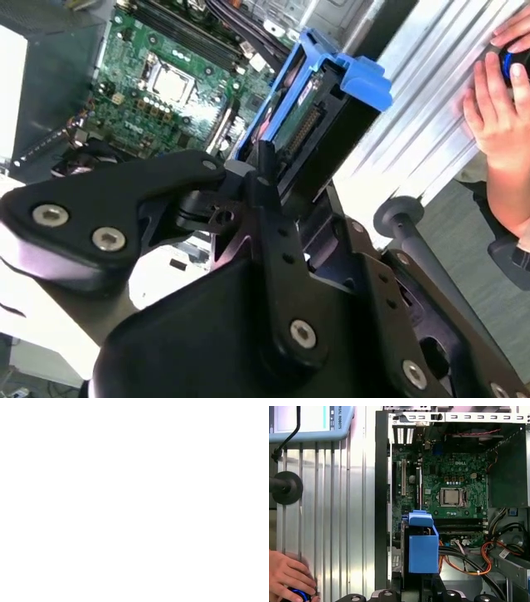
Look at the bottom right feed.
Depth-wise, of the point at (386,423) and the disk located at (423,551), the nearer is the disk located at (423,551).
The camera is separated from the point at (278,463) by 48cm.
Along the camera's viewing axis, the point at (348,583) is 47cm out.
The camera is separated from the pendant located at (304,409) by 45cm.
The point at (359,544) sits 47cm from the camera.
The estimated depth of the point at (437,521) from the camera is 45cm.
